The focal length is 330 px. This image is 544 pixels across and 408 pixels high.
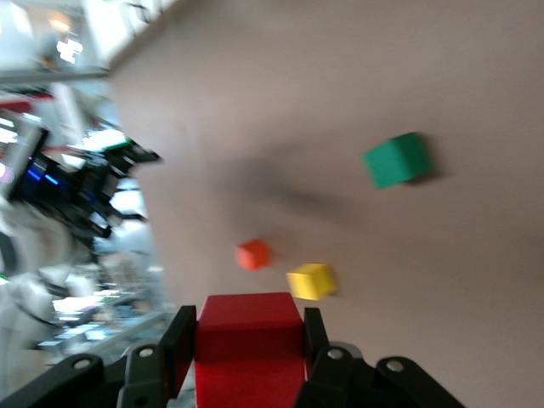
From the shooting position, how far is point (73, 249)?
1.536 feet

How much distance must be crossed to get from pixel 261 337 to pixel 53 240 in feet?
1.402

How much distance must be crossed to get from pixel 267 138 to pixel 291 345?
0.506 meters

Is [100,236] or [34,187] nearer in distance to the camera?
[34,187]

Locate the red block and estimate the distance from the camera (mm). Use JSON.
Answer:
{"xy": [249, 341], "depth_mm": 143}

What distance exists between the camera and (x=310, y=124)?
1.700 feet

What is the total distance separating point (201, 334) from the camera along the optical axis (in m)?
0.142

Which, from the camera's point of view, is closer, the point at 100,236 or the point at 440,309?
the point at 440,309

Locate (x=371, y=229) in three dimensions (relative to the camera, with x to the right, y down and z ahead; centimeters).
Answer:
(14.2, 3.5, 48.3)

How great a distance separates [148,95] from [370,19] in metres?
0.837

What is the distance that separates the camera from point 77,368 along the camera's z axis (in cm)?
10.2

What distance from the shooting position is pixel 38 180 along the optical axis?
1.421 ft

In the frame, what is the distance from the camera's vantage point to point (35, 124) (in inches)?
17.28

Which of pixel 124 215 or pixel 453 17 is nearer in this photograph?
pixel 453 17

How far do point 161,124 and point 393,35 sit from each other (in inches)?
31.84

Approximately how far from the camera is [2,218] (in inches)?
16.49

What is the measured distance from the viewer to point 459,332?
41.9cm

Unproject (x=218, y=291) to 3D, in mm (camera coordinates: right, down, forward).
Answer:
(-177, 277, 1052)
